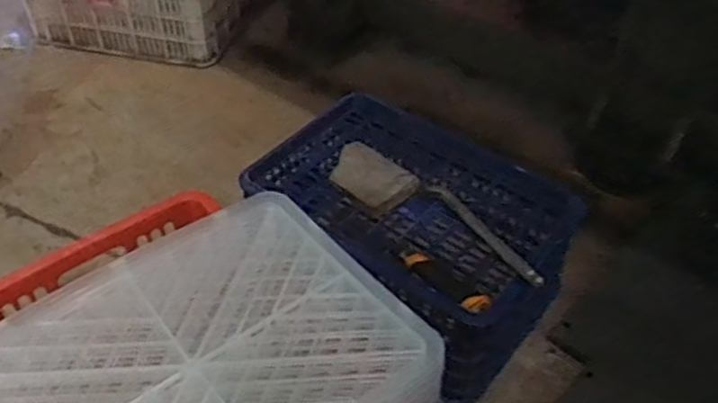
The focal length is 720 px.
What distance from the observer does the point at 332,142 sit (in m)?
1.268

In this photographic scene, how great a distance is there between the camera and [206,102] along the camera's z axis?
152.4 centimetres

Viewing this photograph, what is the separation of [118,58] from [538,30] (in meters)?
0.947

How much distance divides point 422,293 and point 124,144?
2.569ft

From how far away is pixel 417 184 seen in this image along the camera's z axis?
1.140 metres

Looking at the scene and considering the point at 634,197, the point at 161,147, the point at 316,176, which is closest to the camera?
the point at 316,176

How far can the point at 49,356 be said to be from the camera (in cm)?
72.8

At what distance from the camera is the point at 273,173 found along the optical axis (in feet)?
3.958

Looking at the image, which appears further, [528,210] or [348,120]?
[348,120]

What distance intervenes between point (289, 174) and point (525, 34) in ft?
1.910

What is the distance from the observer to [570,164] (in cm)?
142.3

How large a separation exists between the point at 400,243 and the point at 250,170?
299 millimetres

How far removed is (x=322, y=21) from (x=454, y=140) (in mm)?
672

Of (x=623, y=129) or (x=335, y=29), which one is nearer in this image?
(x=623, y=129)

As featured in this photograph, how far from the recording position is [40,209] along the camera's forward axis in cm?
136.1

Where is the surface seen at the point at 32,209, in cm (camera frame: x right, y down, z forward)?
(-61.1, 1.4, 135.4)

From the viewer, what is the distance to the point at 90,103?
1525 millimetres

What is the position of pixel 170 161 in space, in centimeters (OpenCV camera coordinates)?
(-38.0, -8.1, 145.9)

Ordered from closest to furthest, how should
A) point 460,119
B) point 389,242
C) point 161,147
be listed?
point 389,242 < point 161,147 < point 460,119

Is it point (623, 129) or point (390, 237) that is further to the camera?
point (623, 129)

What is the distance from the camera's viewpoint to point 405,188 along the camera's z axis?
1.135 metres

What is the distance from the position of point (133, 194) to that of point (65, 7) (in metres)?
0.514

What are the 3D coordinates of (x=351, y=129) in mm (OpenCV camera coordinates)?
(-13, -126, 1272)
